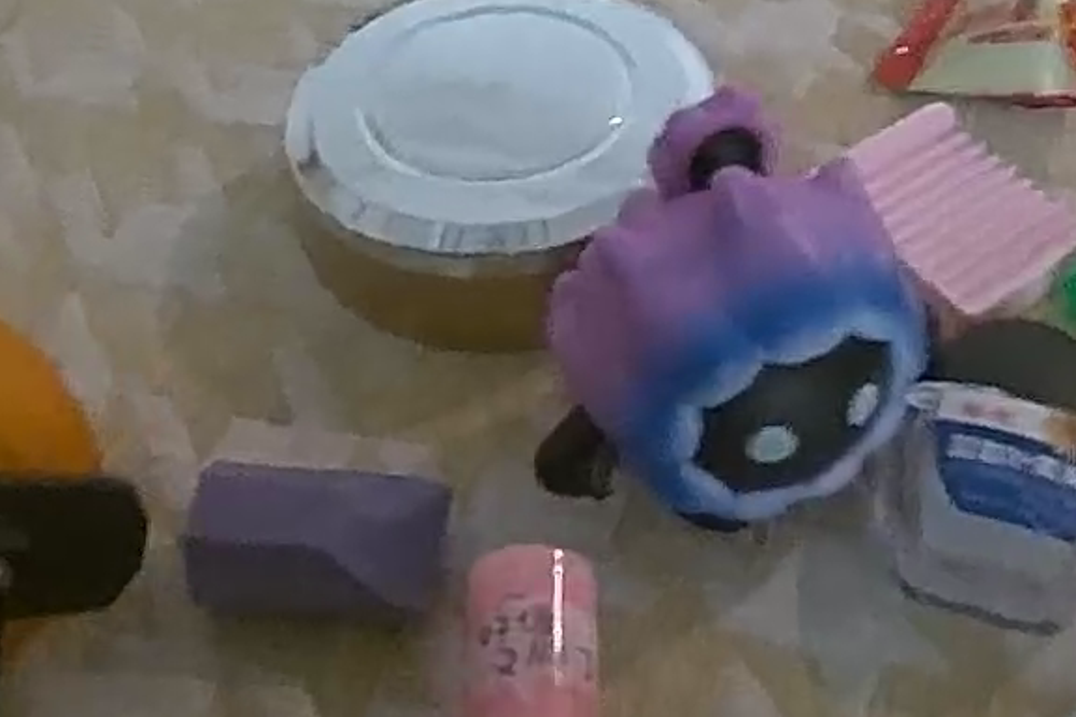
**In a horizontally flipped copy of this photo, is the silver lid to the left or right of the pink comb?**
Right.

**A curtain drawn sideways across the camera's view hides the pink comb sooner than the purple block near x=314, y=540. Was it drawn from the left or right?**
Right.

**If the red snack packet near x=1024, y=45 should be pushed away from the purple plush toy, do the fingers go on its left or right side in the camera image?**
Left.

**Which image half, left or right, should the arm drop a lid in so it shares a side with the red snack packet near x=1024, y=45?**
Right.

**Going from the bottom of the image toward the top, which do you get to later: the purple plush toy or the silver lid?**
The silver lid.

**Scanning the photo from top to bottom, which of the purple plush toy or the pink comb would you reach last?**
The purple plush toy.

